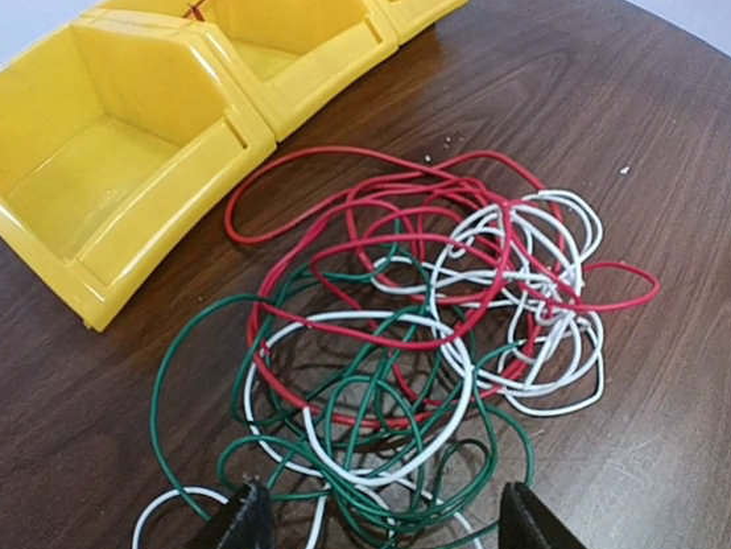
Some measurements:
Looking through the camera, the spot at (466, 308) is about 18.3cm away.
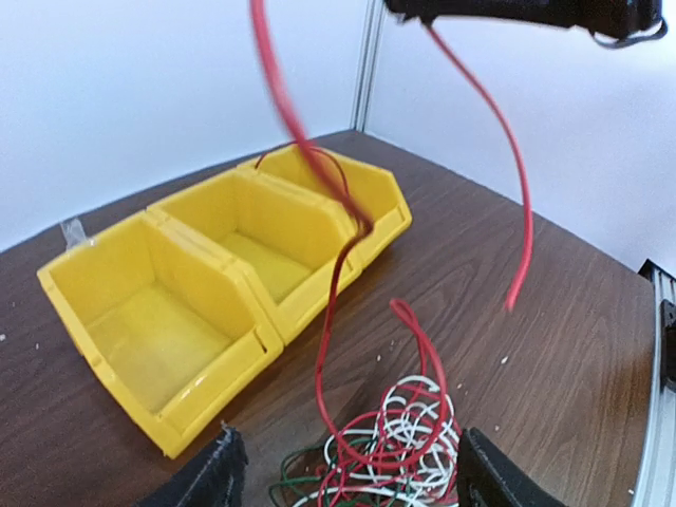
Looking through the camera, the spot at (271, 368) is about 27.8cm away.
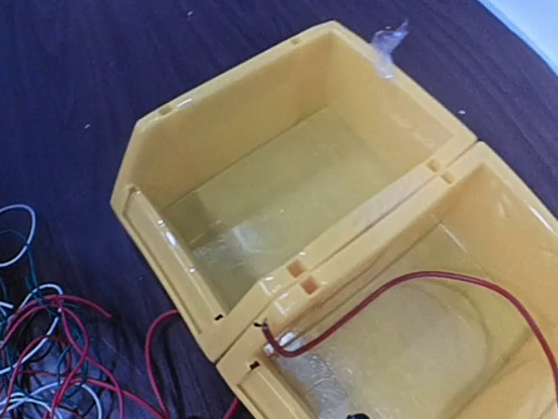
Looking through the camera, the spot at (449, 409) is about 22.0cm away.
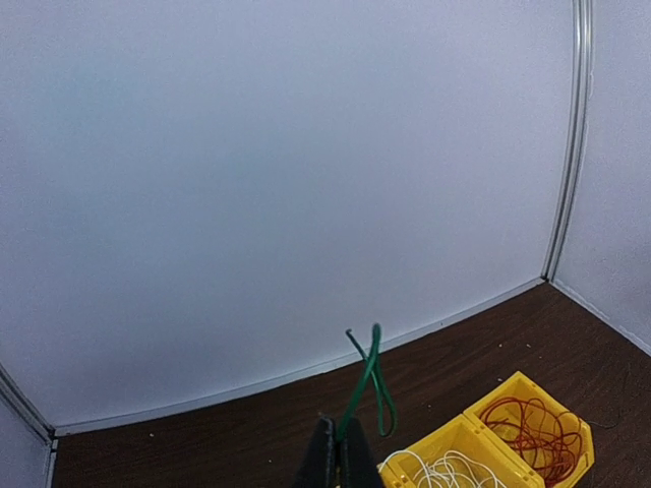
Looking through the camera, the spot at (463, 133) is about 51.0cm away.
